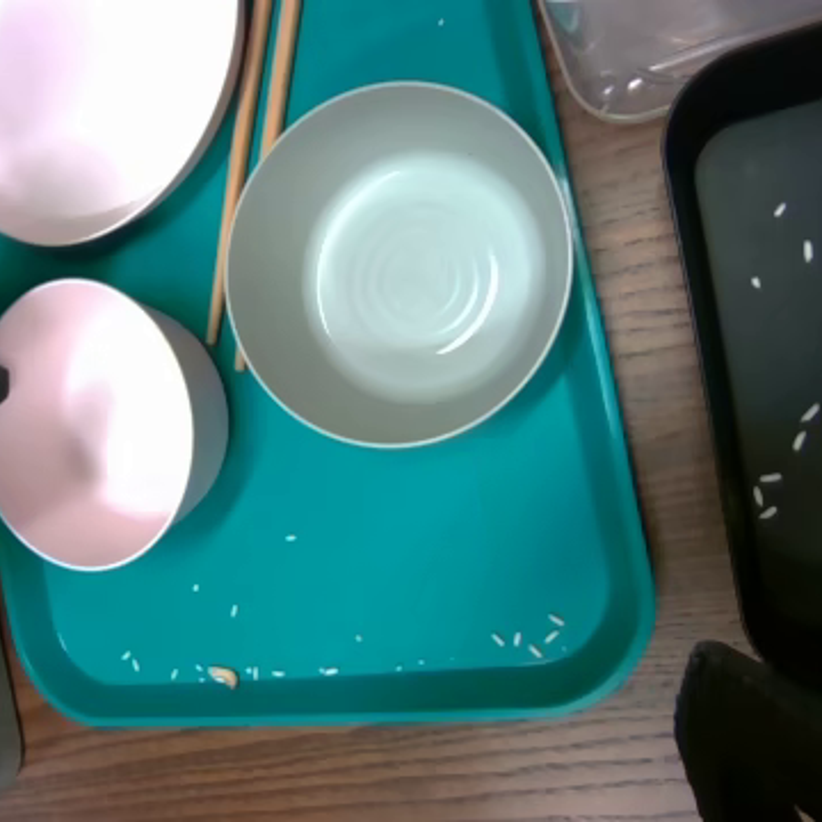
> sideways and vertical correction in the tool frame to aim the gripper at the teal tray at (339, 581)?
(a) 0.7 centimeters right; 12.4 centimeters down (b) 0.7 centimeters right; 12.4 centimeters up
a
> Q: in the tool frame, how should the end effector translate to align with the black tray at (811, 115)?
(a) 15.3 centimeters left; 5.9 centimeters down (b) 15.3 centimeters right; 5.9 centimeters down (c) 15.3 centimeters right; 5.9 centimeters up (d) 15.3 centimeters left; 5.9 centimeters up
c
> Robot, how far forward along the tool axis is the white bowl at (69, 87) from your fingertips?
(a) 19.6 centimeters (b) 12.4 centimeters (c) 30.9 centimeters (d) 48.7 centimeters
c
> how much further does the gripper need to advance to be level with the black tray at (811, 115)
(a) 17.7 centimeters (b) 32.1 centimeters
a
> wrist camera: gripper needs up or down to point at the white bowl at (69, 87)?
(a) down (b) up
b
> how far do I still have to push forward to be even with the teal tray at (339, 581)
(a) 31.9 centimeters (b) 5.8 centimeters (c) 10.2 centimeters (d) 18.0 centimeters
d
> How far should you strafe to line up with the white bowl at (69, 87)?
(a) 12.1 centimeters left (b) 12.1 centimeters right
a
